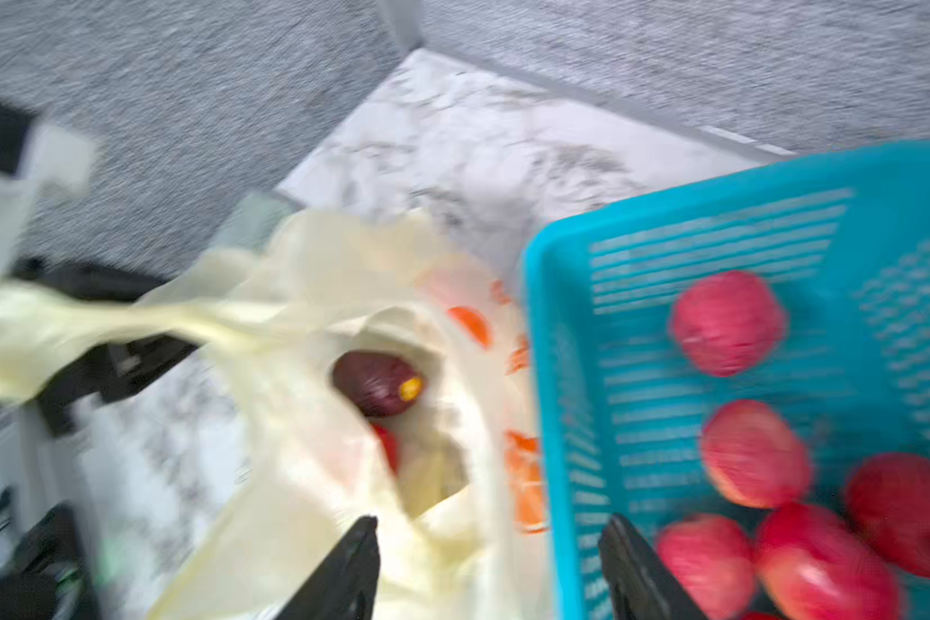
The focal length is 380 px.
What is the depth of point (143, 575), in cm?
36.5
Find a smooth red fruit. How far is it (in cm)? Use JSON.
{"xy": [729, 318], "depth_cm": 25.3}
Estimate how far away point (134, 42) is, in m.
0.42
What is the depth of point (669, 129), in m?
0.42
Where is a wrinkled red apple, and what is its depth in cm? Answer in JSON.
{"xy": [827, 581], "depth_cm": 19.2}
